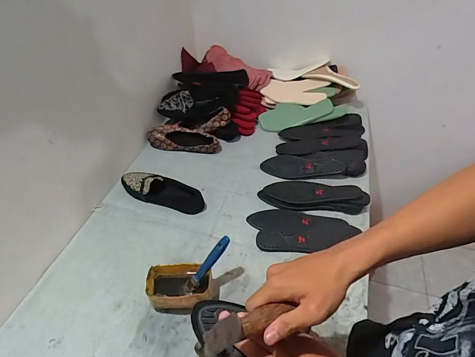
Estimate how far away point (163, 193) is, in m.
0.798
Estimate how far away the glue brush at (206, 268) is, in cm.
60.9
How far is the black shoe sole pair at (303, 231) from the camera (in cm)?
73.9
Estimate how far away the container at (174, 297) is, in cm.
62.0
